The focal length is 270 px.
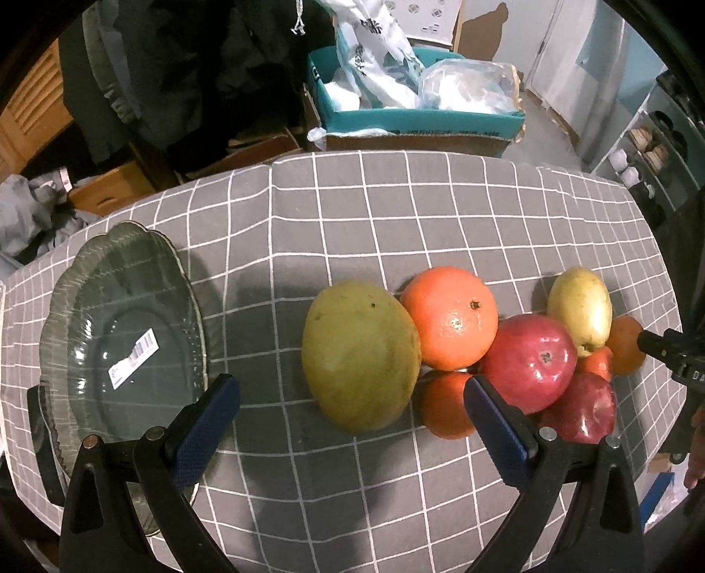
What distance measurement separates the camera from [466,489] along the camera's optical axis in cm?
14.7

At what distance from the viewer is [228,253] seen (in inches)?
7.67

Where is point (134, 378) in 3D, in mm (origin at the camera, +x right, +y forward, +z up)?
(-186, 169, -70)

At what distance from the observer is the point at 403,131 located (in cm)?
33.5

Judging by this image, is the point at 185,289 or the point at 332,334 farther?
the point at 185,289

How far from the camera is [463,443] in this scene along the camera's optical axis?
0.16 m

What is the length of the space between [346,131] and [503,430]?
375mm

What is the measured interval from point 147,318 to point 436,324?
0.22 m

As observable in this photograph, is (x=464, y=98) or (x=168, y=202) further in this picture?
(x=464, y=98)

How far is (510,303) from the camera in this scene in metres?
0.20

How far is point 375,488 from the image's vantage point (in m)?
0.14

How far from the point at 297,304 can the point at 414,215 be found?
0.12m

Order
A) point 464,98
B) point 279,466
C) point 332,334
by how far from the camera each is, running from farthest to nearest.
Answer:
1. point 464,98
2. point 279,466
3. point 332,334

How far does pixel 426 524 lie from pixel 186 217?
0.31 meters

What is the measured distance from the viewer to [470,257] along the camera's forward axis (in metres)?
0.21

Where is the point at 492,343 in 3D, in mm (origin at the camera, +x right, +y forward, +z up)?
(92, 156, -30)

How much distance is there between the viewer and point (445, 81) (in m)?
0.32

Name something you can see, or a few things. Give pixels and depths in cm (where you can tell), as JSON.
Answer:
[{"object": "green mango", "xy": [359, 355], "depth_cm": 11.2}, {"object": "checked cloth", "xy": [397, 221], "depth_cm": 21.5}, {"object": "glass plate", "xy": [88, 282]}]
